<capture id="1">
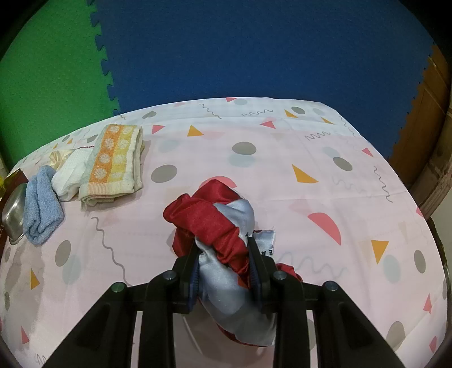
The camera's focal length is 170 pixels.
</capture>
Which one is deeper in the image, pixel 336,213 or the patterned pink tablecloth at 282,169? The patterned pink tablecloth at 282,169.
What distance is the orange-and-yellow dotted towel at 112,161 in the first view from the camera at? Roughly 0.166 m.
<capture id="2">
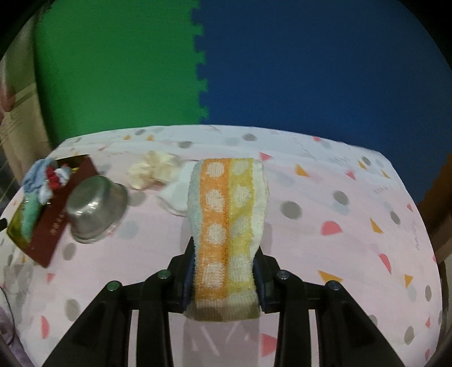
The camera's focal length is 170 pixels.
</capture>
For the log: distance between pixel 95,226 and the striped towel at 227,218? Roughly 0.205 m.
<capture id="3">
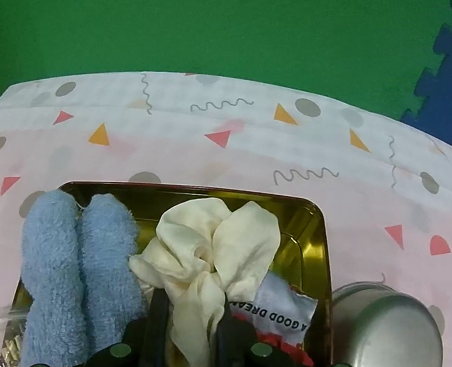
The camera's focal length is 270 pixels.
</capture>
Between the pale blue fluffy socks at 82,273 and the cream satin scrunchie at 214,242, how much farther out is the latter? Roughly 0.024 m.
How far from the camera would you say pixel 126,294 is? Roughly 0.099 m.
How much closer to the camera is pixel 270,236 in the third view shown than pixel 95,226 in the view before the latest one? 0.067 m.
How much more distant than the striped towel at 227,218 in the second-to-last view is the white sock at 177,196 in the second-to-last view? Roughly 0.113 m.
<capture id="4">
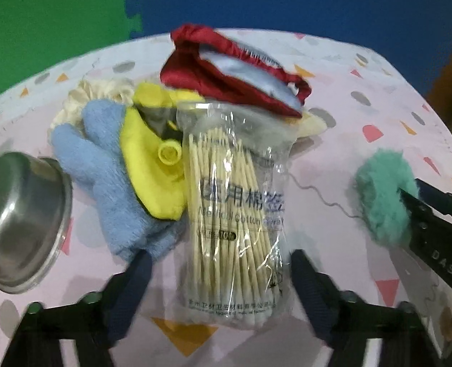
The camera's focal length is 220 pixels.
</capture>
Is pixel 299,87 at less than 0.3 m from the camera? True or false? True.
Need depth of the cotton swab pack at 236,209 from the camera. Roughly 0.105 m.
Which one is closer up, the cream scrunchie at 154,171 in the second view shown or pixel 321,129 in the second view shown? The cream scrunchie at 154,171 in the second view shown.
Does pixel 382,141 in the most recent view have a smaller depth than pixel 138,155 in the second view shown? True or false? True.
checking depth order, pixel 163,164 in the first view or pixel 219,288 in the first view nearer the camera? Pixel 219,288 in the first view.
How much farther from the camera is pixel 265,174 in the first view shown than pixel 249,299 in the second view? 0.105 m.
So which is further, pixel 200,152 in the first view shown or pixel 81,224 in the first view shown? Pixel 200,152 in the first view shown.
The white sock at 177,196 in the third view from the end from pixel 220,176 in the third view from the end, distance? Roughly 0.113 m.
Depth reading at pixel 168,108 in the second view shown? Roughly 0.404 m.
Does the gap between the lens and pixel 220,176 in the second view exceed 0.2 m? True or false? False.
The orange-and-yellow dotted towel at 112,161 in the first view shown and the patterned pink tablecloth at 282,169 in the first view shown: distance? Roughly 0.194 m.
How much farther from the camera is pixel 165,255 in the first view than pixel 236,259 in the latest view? 0.026 m.
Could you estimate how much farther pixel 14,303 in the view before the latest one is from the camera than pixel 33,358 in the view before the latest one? Roughly 0.038 m.
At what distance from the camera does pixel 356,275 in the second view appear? Roughly 0.152 m.
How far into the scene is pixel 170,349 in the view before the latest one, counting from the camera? Roughly 0.087 m.
